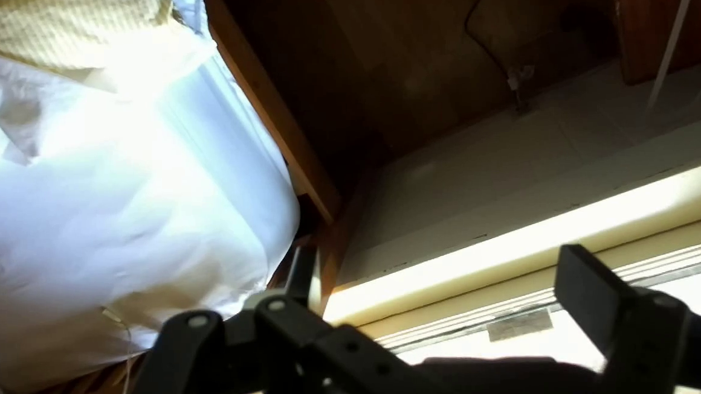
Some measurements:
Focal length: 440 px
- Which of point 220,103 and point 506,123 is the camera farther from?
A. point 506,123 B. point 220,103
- A
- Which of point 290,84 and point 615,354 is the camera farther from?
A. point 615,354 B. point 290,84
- B
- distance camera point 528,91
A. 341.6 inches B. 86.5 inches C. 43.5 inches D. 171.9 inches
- C
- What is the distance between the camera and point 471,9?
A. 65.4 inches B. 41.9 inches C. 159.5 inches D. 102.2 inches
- B
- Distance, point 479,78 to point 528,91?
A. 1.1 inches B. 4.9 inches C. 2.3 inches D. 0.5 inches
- B
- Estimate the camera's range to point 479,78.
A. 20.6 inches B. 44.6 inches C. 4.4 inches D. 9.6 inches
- B
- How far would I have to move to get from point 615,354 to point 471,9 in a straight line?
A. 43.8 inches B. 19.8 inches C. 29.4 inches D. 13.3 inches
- A
